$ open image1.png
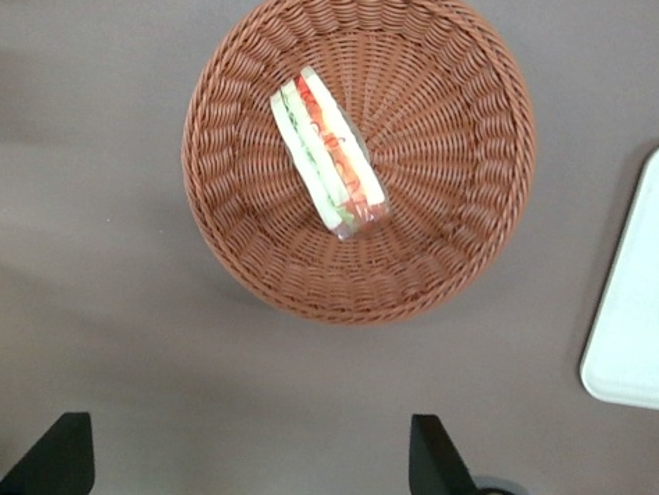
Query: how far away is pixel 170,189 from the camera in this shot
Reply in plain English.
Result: Close to 512 millimeters.
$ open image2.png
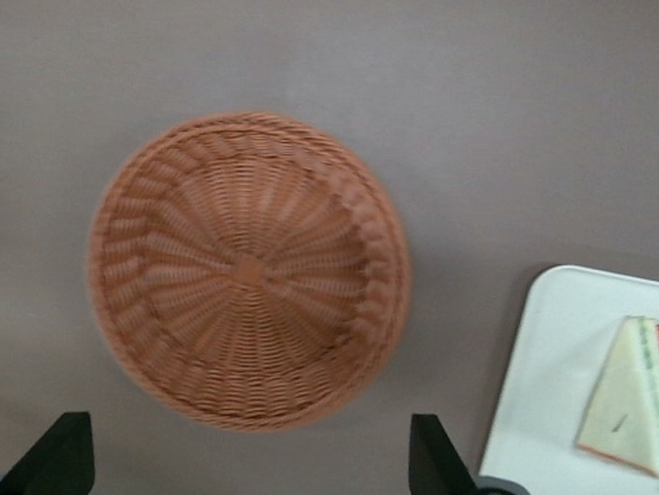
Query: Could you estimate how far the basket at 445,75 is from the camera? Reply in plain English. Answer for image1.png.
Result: Approximately 476 millimeters.
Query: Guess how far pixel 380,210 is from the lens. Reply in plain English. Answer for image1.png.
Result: Depth: 391 millimeters.
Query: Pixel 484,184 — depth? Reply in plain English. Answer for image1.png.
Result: 488 millimeters or so.
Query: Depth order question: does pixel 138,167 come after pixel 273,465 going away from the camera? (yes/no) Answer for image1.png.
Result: no
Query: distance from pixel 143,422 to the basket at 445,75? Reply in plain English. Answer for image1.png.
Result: They're about 467 millimeters apart.
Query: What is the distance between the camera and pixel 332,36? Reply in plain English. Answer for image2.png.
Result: 495 millimeters from the camera.
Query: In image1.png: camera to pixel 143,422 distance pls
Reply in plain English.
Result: Estimated at 576 millimeters.
